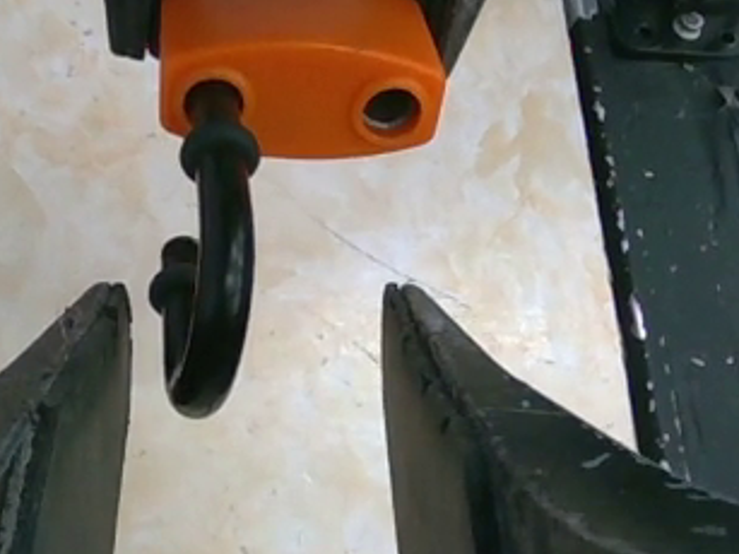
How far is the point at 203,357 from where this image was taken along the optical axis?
0.125m

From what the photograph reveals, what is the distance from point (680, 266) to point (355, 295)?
0.139 metres

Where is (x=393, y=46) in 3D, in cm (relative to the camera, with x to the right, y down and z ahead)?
(0.3, -3.3, 14.8)

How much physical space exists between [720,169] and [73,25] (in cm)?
28.5

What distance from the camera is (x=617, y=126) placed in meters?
0.464

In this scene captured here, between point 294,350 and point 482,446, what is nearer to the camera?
point 482,446

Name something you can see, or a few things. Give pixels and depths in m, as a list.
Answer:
- shackle (210, 275): 0.127 m

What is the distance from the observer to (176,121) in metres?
0.146

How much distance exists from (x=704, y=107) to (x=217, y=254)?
0.396 meters

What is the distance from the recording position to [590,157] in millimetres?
464

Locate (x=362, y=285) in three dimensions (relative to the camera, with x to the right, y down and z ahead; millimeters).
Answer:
(-4, 3, 409)

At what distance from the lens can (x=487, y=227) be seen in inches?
17.00

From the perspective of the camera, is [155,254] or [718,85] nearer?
[155,254]

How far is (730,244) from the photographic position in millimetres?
455

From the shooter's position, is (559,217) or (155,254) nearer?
(155,254)

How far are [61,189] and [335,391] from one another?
0.425ft

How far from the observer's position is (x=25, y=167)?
1.277ft

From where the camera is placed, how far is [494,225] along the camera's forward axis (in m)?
0.433
